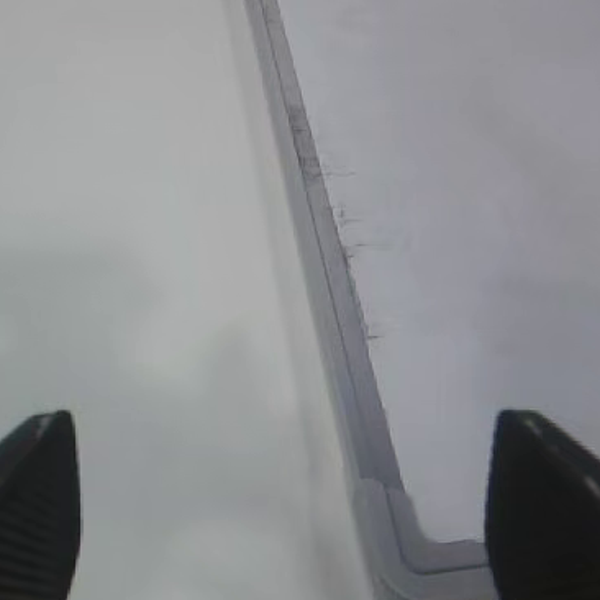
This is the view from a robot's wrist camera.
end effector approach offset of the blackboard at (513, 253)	0.26 meters.
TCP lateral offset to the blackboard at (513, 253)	0.11 meters to the right.
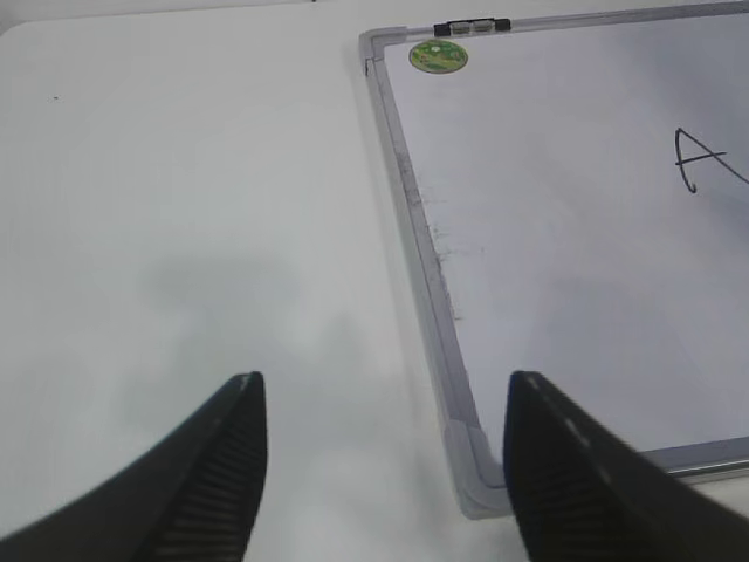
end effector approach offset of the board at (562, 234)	0.28 meters.
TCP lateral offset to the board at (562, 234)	0.13 meters to the right.
